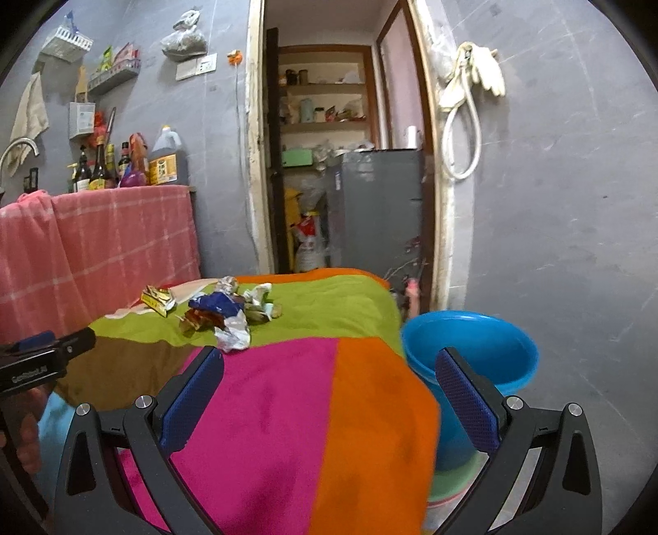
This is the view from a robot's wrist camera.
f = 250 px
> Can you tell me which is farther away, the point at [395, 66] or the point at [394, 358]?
The point at [395, 66]
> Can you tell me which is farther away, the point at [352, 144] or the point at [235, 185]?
The point at [352, 144]
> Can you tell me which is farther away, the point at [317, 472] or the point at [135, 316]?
The point at [135, 316]
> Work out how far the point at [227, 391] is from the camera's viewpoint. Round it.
21cm
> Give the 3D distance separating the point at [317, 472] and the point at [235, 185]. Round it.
87cm
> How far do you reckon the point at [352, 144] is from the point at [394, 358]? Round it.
216cm
